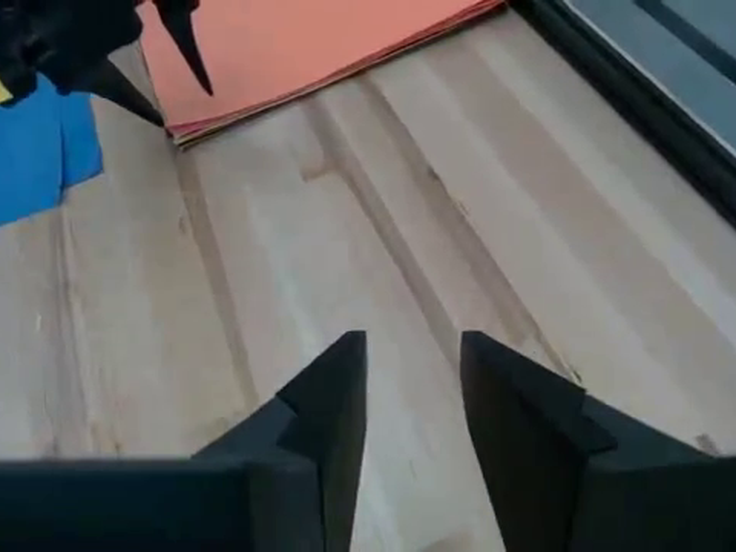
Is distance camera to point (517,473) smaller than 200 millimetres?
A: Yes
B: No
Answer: A
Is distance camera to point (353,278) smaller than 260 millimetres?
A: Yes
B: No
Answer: B
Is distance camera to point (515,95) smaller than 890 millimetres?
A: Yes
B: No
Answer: A
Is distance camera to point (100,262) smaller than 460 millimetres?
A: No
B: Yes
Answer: B
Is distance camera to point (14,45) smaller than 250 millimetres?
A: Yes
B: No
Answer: B
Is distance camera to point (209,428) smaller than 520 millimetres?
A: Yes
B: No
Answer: A
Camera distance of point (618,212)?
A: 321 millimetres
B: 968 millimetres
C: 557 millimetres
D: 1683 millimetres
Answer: A
